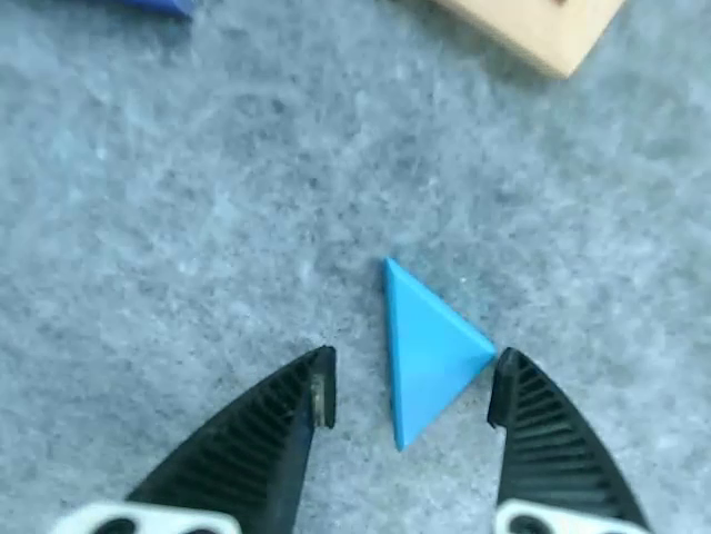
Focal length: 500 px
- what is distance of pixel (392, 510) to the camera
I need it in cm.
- Around 13.8 centimetres
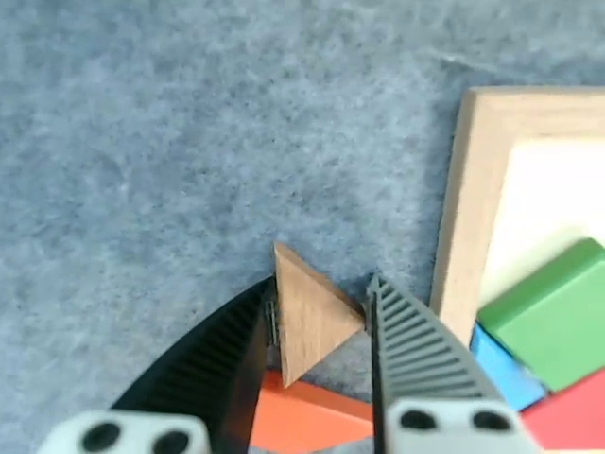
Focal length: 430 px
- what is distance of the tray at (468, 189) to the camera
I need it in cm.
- Around 10.4 centimetres
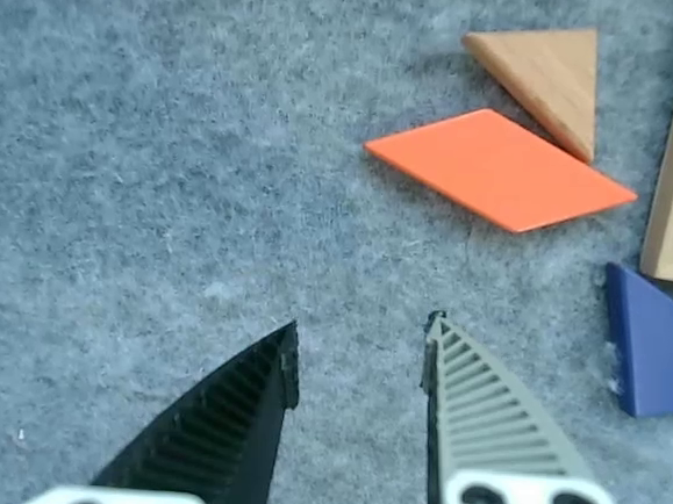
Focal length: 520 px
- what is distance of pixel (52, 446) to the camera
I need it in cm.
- Around 16.4 centimetres
